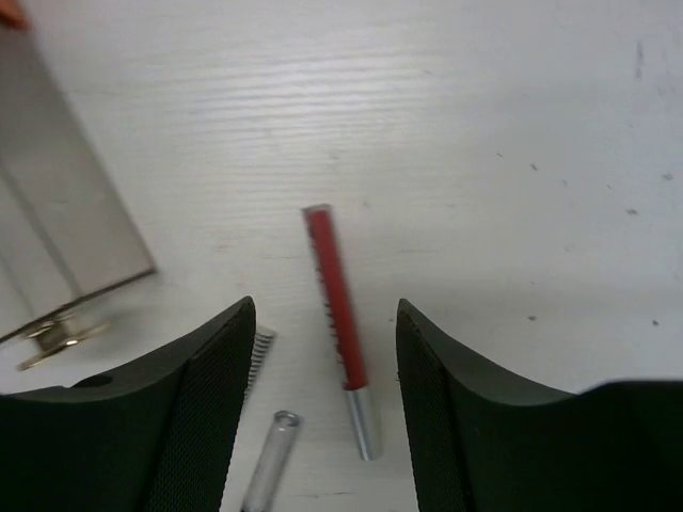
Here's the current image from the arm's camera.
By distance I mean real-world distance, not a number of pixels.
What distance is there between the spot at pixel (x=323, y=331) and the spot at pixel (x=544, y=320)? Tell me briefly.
~112 millimetres
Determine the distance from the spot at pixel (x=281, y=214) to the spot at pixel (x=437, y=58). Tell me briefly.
Estimated: 105 millimetres.
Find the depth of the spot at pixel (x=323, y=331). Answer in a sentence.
I'd estimate 217 millimetres.
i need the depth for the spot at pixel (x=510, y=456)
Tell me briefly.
Roughly 55 millimetres from the viewpoint.
